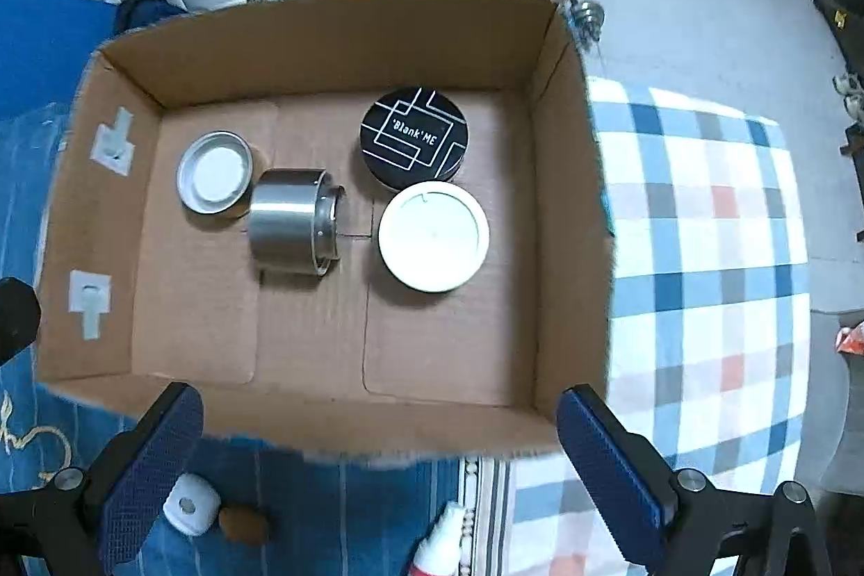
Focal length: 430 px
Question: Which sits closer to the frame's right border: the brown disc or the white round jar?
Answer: The white round jar

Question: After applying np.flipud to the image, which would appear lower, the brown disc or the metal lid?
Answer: The metal lid

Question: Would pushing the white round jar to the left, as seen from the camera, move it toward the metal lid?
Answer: Yes

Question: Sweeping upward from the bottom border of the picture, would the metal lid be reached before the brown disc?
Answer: No

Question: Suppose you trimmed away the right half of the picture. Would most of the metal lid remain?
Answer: Yes

